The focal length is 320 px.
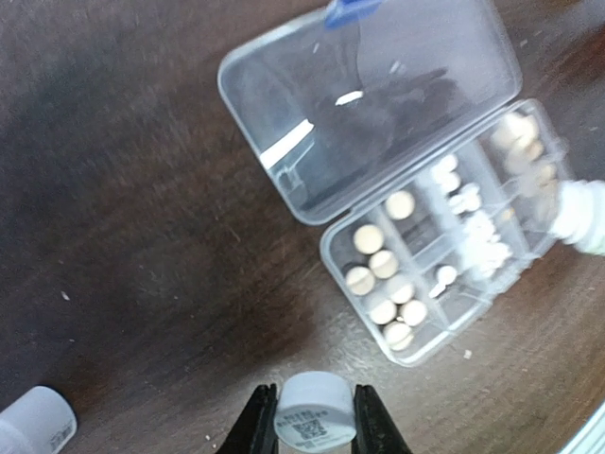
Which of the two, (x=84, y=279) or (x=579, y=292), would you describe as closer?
(x=84, y=279)

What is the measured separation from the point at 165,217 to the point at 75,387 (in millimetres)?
102

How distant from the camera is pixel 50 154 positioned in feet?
0.37

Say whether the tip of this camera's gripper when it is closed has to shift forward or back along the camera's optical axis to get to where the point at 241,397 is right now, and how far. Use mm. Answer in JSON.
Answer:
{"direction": "forward", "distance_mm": 33}

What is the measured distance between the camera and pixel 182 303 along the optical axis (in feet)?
0.40

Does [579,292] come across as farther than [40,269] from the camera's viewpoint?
Yes

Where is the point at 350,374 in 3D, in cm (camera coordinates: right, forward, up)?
(1.8, 13.1, -6.1)

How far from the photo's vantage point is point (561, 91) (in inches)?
5.56

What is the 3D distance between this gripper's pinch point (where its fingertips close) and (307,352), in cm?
3.6

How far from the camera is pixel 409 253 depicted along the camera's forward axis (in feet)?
0.42

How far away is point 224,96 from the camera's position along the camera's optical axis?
12.1 cm

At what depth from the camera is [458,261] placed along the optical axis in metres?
0.13

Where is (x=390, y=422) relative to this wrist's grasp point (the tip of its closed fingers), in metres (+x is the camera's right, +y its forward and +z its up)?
(0.020, -0.021, 0.004)

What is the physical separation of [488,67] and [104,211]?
200 mm

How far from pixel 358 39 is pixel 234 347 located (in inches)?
5.80

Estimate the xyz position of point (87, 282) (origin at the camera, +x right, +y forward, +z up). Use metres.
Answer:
(-0.099, 0.117, -0.020)

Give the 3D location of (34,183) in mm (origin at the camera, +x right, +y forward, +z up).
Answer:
(-132, 111, 25)

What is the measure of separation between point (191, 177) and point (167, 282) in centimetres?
4.4

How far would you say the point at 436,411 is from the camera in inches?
5.42

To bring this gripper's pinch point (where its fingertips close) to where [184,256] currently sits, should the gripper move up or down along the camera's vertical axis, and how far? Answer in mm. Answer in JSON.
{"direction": "up", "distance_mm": 45}

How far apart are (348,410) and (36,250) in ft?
0.49

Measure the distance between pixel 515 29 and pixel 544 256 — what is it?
0.14 metres

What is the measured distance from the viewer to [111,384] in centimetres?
11.9

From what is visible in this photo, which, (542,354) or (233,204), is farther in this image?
(542,354)

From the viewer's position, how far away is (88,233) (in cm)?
11.6
